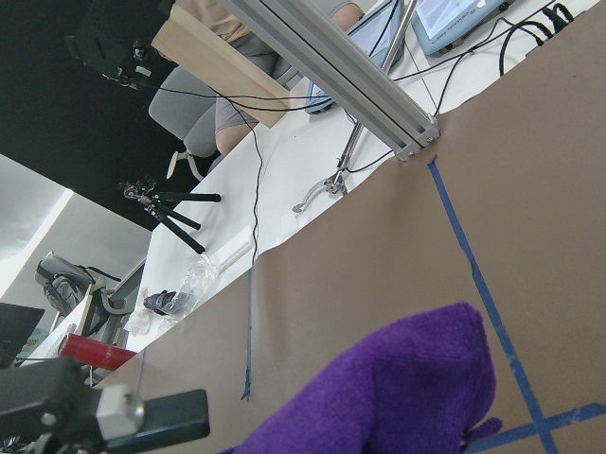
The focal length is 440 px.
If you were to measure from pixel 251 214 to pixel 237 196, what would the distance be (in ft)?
0.459

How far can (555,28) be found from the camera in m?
0.596

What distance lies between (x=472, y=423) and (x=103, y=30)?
1174 mm

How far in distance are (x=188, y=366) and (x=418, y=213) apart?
549mm

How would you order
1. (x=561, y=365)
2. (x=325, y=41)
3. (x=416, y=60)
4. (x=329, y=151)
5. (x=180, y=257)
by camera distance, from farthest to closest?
(x=180, y=257) > (x=329, y=151) > (x=416, y=60) > (x=325, y=41) > (x=561, y=365)

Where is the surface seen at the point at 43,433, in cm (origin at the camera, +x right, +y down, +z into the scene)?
(-10.9, 8.7, 18.3)

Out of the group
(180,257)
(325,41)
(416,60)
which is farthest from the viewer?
(180,257)

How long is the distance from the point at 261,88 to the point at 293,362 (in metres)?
0.819

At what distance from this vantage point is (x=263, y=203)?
114.0 cm

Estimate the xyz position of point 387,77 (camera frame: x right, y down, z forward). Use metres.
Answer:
(0.103, -0.184, 0.541)

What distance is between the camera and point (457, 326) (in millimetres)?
181

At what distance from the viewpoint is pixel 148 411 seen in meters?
0.181

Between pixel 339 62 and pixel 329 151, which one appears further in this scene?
pixel 329 151

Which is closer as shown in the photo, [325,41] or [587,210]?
[587,210]

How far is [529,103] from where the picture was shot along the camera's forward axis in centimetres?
51.7

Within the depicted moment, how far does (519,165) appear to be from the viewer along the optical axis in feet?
1.612

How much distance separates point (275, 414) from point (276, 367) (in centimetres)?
52.2

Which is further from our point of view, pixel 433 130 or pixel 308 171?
pixel 308 171

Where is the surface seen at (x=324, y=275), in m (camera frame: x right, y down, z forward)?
(0.031, 0.076, 0.663)

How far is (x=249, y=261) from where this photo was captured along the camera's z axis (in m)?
1.062

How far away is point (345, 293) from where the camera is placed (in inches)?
24.14

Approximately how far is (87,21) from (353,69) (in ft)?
2.743

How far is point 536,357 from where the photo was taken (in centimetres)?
39.1
